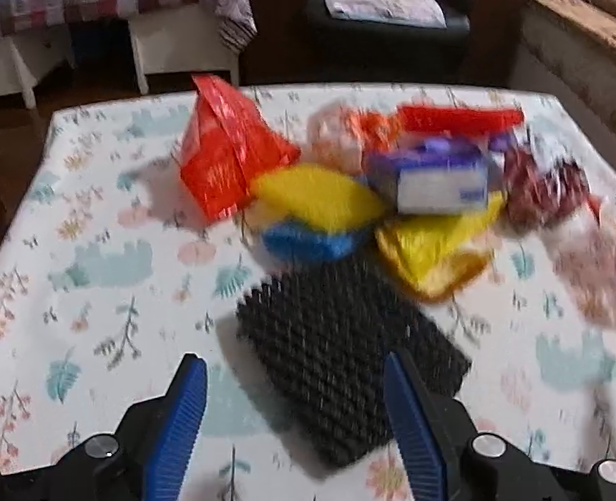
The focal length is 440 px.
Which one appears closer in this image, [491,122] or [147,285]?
[147,285]

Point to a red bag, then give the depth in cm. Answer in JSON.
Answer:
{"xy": [229, 149], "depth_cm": 26.7}

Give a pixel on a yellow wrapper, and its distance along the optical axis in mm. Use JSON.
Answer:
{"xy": [436, 242], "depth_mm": 231}

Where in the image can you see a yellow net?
(315, 200)

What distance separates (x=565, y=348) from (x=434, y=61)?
1304mm

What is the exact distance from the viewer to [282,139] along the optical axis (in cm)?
30.0

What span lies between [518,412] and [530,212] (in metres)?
0.140

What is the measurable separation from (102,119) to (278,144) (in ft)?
0.594

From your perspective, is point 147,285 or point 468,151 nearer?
point 147,285

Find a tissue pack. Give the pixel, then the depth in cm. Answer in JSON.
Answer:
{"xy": [436, 182], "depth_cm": 21.8}

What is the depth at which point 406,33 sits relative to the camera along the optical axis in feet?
3.941

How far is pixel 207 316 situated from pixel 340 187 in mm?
108

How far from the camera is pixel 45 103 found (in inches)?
58.57

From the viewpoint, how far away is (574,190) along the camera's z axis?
0.887 feet

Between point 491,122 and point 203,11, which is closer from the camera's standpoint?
point 491,122

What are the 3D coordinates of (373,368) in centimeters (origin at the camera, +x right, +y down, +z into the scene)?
(2.8, 5.0, 18.1)

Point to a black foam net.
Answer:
(350, 350)

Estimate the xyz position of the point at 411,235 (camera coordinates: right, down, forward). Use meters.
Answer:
(0.055, -0.008, 0.229)

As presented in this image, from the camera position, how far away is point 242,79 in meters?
1.414

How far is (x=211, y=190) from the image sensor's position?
0.262 m

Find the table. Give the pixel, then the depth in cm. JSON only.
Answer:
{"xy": [93, 278], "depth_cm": 23.6}

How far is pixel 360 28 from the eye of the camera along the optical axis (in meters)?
1.191

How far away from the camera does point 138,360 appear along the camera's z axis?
0.200 meters
